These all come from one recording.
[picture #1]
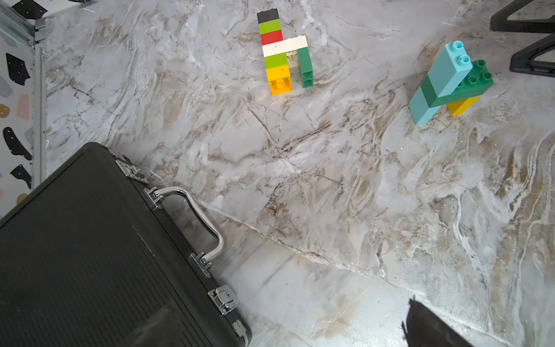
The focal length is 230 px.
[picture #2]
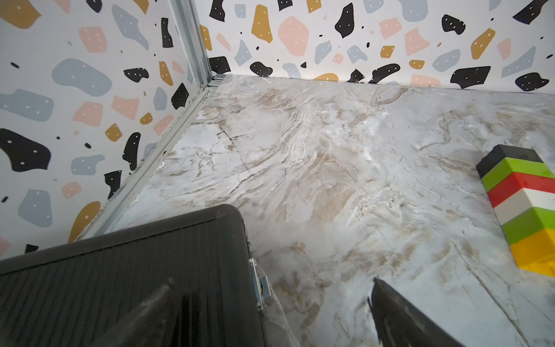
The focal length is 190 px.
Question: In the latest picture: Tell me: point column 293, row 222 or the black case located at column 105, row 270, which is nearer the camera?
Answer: The black case located at column 105, row 270

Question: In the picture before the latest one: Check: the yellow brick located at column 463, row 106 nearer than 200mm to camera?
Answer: No

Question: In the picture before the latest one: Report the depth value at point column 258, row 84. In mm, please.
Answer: ~362mm

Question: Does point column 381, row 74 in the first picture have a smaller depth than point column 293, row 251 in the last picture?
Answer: No

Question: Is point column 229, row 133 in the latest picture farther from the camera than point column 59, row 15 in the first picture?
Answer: No

